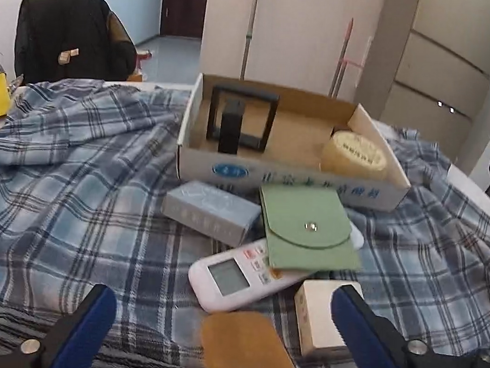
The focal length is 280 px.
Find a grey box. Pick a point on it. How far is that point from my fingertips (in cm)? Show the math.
Where the fingertips would meet: pixel (223, 281), depth ≈ 13.1 cm
Grey box: pixel (210, 210), depth ≈ 20.1 cm
Ahead = object depth − fingertip depth = 20.1 − 13.1 = 7.0 cm
Right of the fingertips ≈ -0.9 cm
Down from the fingertips ≈ -3.3 cm
Total distance = √(ahead² + right² + down²) = √(7.0² + (-0.9)² + (-3.3)²) = 7.8 cm
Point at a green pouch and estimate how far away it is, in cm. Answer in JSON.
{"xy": [305, 233], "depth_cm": 20.3}
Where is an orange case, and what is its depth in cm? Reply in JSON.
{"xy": [247, 358], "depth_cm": 12.8}
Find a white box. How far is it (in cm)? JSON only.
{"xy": [312, 321], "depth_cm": 15.8}
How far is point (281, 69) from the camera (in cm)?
146.6
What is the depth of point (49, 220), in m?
0.191
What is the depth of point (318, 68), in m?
1.419
